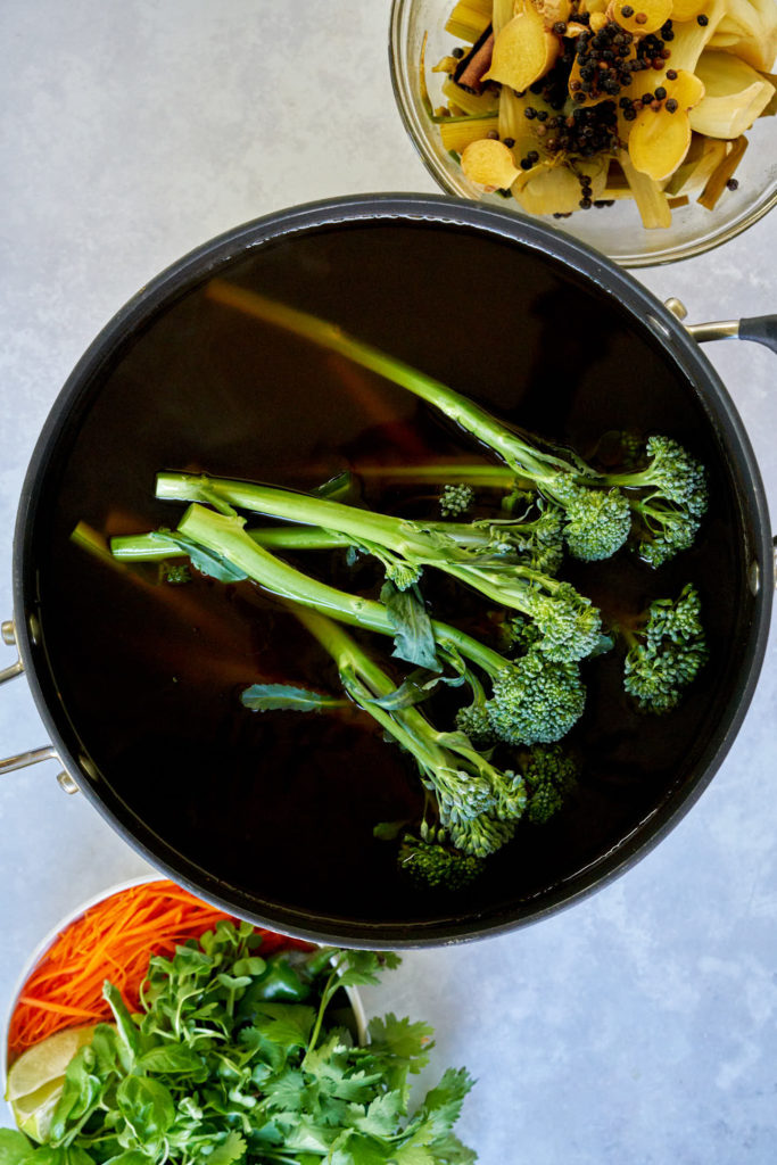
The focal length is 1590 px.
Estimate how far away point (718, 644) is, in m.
0.599
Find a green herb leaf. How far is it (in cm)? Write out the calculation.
Pixel: (287, 699)
Edge pixels: (240, 695), (348, 702)
Span in the image = √((348 − 240)² + (702 − 695)²) = 108 px
Actual span ≈ 4.1 cm
Depth = focal length × actual span / span in the image = 1590 × 4.1 / 108 = 60.4 cm
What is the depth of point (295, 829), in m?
0.612
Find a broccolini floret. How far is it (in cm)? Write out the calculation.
Pixel: (666, 498)
Edge pixels: (660, 566), (668, 437)
Span in the image = √((668 − 660)² + (566 − 437)²) = 129 px
Actual span ≈ 4.7 cm
Depth = focal length × actual span / span in the image = 1590 × 4.7 / 129 = 57.9 cm
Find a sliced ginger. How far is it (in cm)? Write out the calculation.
Pixel: (666, 127)
Edge pixels: (645, 173), (688, 73)
Span in the image = √((688 − 645)² + (173 − 73)²) = 109 px
Actual span ≈ 4.1 cm
Depth = focal length × actual span / span in the image = 1590 × 4.1 / 109 = 59.8 cm
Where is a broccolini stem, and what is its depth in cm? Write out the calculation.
Pixel: (366, 533)
Edge pixels: (159, 473), (554, 588)
Span in the image = √((554 − 159)² + (588 − 473)²) = 411 px
Actual span ≈ 14.9 cm
Depth = focal length × actual span / span in the image = 1590 × 14.9 / 411 = 57.6 cm
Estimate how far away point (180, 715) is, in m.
0.611
